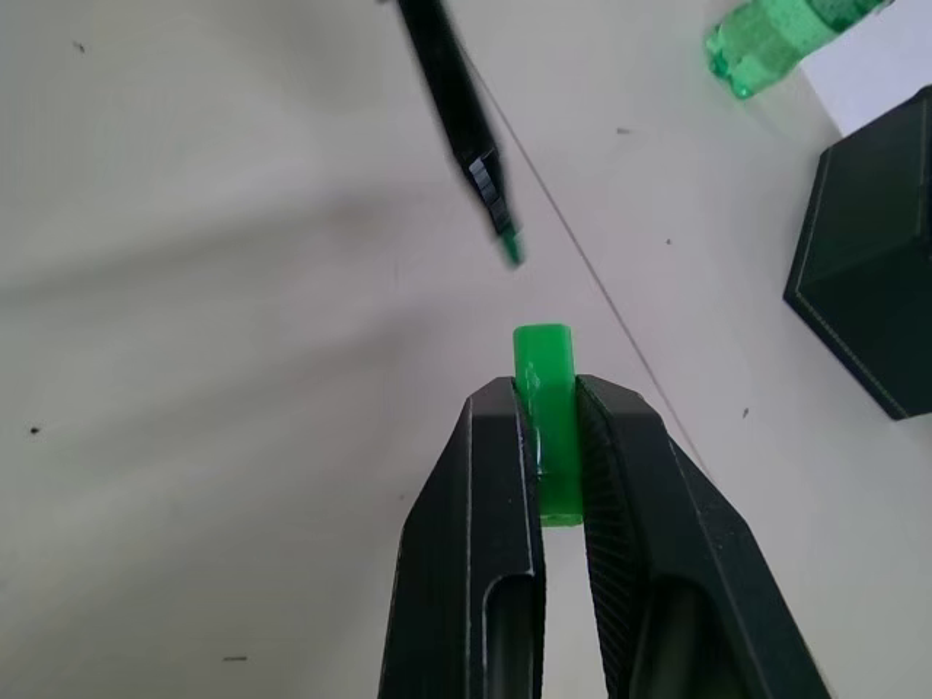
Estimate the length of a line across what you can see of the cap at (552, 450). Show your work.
Actual size ≈ 3.3 cm
Edges: (540, 323), (560, 524)
Size in the image = √((560 - 540)² + (524 - 323)²) = 202 px
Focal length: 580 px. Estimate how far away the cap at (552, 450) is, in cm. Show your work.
Depth = focal length × actual size / size in the image = 580 × 3.3 / 202 = 9.5 cm
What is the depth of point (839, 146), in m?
0.469
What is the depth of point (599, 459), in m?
0.075
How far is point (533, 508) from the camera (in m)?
0.065
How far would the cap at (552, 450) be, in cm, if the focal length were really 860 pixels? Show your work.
Depth = focal length × actual size / size in the image = 860 × 3.3 / 202 = 14.0 cm
